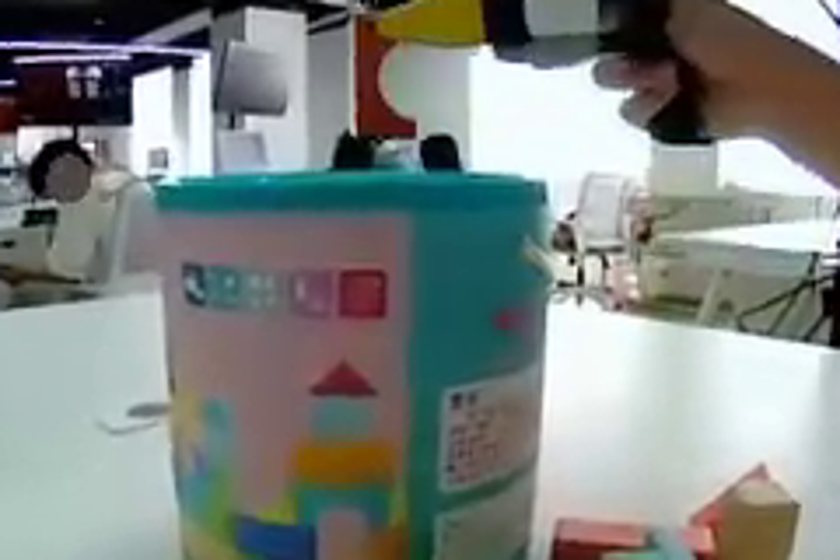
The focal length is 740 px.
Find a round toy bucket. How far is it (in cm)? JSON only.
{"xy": [355, 316], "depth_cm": 29.1}
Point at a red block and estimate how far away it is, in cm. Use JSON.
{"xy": [582, 544], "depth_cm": 36.3}
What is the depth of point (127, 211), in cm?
264.3
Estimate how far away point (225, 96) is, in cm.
355.5
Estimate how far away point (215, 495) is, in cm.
33.1
